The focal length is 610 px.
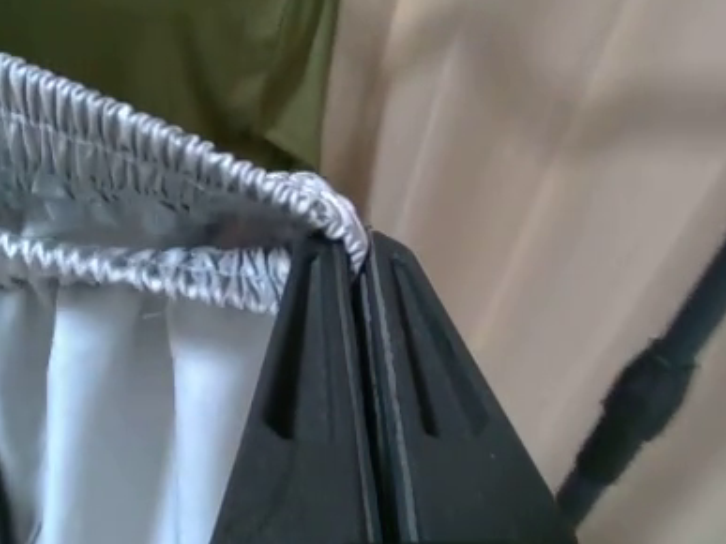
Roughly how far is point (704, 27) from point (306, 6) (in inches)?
13.01

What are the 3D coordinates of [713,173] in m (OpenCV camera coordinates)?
(0.276, -0.078, 0.506)

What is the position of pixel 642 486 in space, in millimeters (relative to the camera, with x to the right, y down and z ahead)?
(299, 232, 681)

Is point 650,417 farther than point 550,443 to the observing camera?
No

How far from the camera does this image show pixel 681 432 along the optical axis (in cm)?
63.5

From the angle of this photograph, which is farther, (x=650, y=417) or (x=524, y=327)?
(x=524, y=327)

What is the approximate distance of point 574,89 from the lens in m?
0.516

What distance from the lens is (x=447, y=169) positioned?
1.947 feet

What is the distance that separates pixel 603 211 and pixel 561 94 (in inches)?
4.31

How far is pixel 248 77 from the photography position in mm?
620

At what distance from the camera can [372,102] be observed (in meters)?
0.593

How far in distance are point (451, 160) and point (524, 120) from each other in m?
0.076

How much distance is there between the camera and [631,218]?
54.8 centimetres

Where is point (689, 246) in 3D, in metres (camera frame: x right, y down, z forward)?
(0.274, -0.021, 0.538)

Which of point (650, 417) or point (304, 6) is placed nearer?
point (650, 417)

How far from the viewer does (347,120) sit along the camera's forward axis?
61.2 cm

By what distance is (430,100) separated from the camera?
1.862 ft

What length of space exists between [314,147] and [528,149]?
0.213 metres

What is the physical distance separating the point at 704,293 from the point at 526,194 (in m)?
0.287

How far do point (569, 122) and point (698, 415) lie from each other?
0.317 metres

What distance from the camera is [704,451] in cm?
63.4
